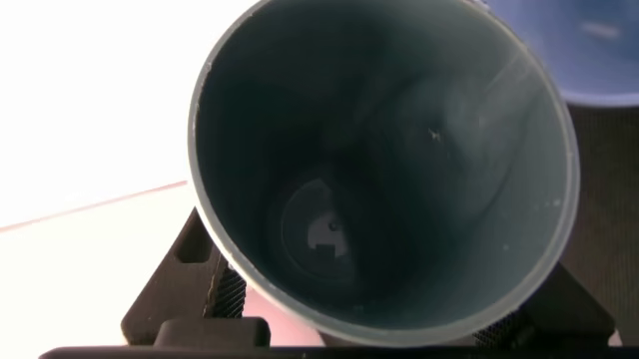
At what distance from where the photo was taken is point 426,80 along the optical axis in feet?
0.298

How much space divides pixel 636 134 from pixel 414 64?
0.141 m

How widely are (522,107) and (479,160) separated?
1.9 centimetres

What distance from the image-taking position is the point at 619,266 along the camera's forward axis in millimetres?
174

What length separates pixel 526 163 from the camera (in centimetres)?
7.2

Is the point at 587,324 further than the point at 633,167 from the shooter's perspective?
No

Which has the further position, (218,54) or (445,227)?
(445,227)

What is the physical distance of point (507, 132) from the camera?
7.7cm

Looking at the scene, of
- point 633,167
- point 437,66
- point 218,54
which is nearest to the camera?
point 218,54

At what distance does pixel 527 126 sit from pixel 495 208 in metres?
0.021

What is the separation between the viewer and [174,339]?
0.064m

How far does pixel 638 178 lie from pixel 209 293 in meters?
0.203

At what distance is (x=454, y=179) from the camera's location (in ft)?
0.320

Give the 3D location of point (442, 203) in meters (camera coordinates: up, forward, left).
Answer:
(-0.008, 0.105, -0.042)

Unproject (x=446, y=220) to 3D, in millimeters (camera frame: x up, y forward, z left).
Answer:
(-14, 102, -42)

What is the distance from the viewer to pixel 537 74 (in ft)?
0.217

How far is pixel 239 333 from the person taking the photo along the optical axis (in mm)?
65
